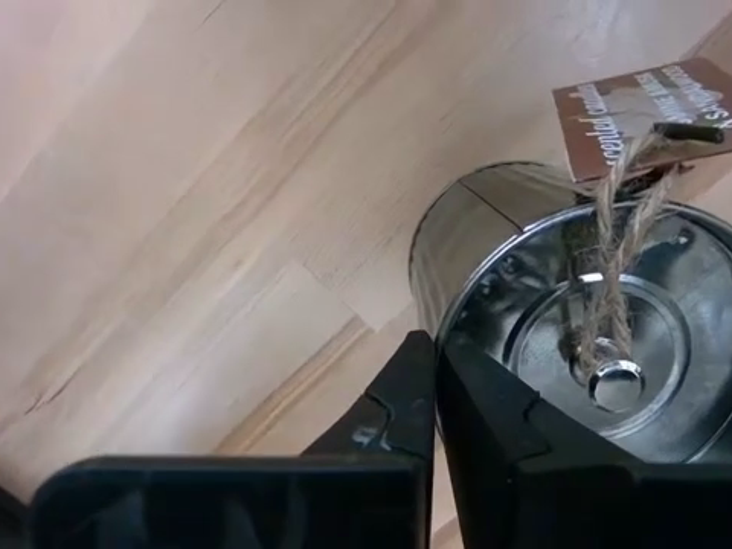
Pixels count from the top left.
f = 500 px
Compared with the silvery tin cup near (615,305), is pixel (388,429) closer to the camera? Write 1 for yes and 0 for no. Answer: 1
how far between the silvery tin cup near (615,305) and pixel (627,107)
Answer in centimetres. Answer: 4.9 cm
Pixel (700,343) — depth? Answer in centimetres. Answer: 10.8 cm
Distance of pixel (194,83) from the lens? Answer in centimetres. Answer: 15.0 cm
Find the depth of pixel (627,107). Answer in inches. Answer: 4.4 in
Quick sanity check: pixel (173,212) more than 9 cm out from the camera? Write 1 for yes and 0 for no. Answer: 1
